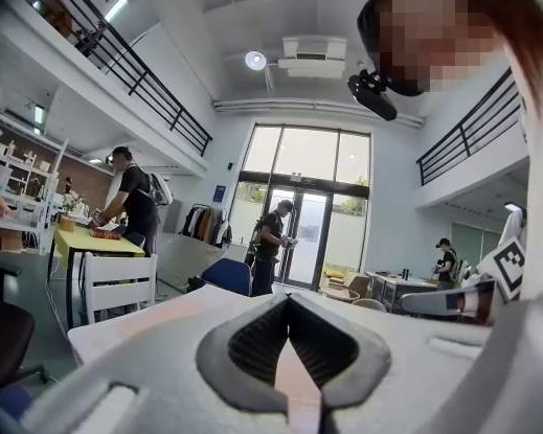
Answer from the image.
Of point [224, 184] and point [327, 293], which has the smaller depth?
That's point [327, 293].
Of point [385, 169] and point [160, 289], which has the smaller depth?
That's point [160, 289].
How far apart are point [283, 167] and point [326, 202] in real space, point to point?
approx 1.55 m
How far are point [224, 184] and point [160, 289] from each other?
approx 2.94 m
